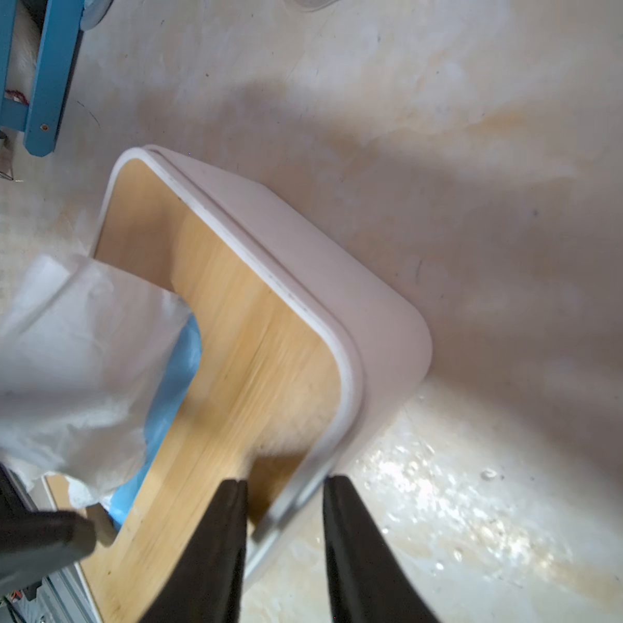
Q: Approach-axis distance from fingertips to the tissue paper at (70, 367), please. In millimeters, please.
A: 18
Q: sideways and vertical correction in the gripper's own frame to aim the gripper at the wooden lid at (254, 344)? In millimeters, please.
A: left by 8, up by 36
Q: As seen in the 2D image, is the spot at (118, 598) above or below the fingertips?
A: Below.
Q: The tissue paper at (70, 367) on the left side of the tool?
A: Yep.
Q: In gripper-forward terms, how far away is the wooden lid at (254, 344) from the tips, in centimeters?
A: 1.9
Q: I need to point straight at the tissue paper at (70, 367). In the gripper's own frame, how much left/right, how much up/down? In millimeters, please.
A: left by 61, up by 29
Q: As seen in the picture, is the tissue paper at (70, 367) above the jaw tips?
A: Yep.
